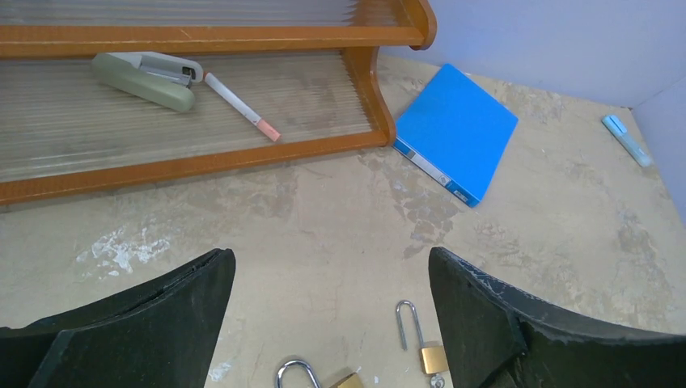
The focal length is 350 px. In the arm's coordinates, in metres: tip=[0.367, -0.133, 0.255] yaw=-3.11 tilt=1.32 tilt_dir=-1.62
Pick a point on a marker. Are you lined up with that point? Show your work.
Marker: at (242, 107)
Where the gripper would land, going straight down: (269, 325)
Offset right in the picture ≈ -0.061 m
Offset up in the picture ≈ 0.239 m
Picture right, in the arm's axes = (cos(yaw), sin(yaw)) = (cos(-3.11), sin(-3.11)) = (-1.000, -0.032)
Picture up, in the arm's axes = (-sin(yaw), cos(yaw)) = (0.032, -1.000)
Move = offset right × picture right + offset up × picture up = -0.061 × (-1.000, -0.032) + 0.239 × (0.032, -1.000) = (0.069, -0.237) m
New position = tip + move = (0.367, -0.133) + (0.069, -0.237) = (0.436, -0.370) m
Length of the move = √(0.069² + (-0.237)²) = 0.247 m
Lined up (within 0.02 m)? 0.247 ≥ 0.02, so no
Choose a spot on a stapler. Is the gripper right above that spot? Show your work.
Stapler: at (146, 78)
Where the gripper would land, going straight down: (269, 325)
Offset right in the picture ≈ -0.163 m
Offset up in the picture ≈ 0.239 m
Picture right, in the arm's axes = (cos(yaw), sin(yaw)) = (cos(-3.11), sin(-3.11)) = (-1.000, -0.032)
Picture up, in the arm's axes = (-sin(yaw), cos(yaw)) = (0.032, -1.000)
Move = offset right × picture right + offset up × picture up = -0.163 × (-1.000, -0.032) + 0.239 × (0.032, -1.000) = (0.171, -0.234) m
New position = tip + move = (0.367, -0.133) + (0.171, -0.234) = (0.538, -0.367) m
Length of the move = √(0.171² + (-0.234)²) = 0.290 m
Lined up (within 0.02 m)? 0.290 ≥ 0.02, so no
